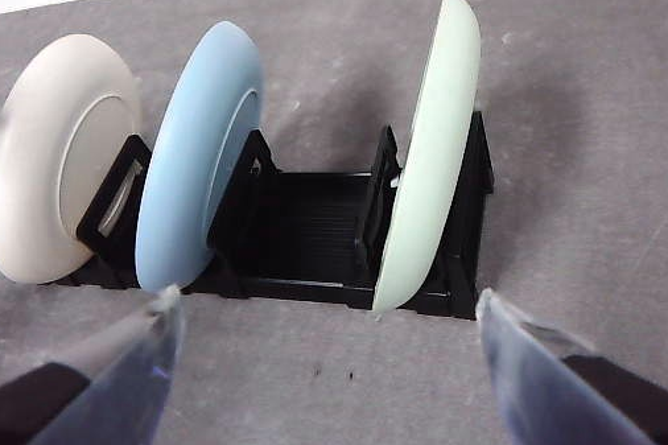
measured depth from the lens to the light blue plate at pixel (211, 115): 13.9 in
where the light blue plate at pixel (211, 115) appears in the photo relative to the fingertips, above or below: above
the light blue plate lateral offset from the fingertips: left 2.8 in
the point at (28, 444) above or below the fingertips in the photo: below
